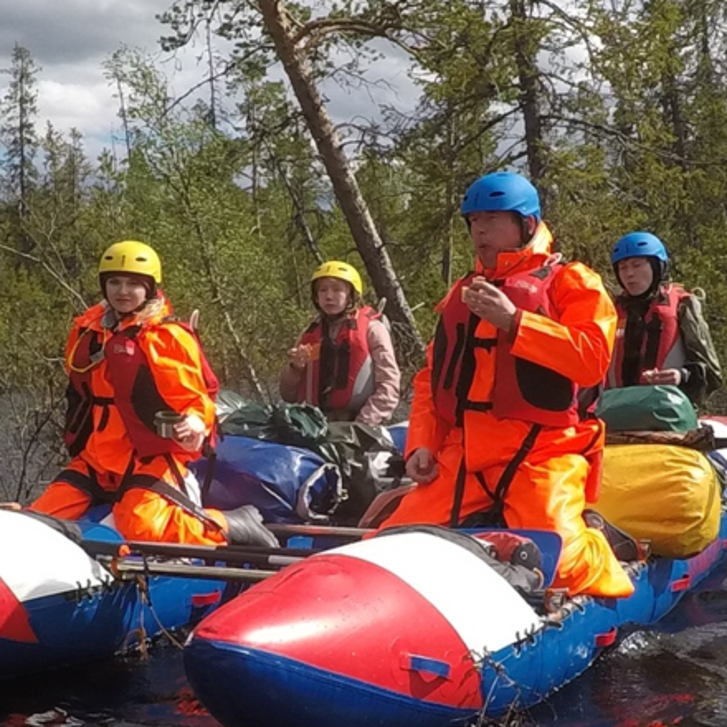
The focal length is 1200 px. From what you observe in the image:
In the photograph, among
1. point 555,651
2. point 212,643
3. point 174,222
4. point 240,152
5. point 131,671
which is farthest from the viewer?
point 174,222

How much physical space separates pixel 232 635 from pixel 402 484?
171 inches

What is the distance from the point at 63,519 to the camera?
618cm

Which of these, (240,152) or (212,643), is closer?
(212,643)

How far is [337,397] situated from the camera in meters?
9.27

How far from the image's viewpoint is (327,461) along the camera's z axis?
7.86 meters

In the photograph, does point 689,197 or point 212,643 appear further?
point 689,197

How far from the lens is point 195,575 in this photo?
5.61 m

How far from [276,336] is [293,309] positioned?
0.62 m

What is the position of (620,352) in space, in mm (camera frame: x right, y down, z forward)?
(1749, -71, 8228)

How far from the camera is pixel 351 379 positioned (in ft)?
30.4

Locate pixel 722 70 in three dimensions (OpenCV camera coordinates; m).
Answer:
(6.64, -5.42, 22.54)

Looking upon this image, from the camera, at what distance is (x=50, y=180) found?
3870 centimetres

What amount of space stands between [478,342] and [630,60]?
8748 mm

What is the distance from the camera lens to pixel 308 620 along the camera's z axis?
4116mm

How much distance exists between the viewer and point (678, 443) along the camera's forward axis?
7.05 metres

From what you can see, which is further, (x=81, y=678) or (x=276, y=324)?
(x=276, y=324)

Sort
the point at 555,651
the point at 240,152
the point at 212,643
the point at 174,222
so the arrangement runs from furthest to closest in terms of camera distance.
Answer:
the point at 174,222, the point at 240,152, the point at 555,651, the point at 212,643

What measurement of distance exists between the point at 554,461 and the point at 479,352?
0.60 meters

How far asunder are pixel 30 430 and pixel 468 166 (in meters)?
6.09

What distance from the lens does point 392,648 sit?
4248 millimetres

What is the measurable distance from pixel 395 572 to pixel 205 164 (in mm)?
10794

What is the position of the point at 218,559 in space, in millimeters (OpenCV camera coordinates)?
(-715, 968, 5863)
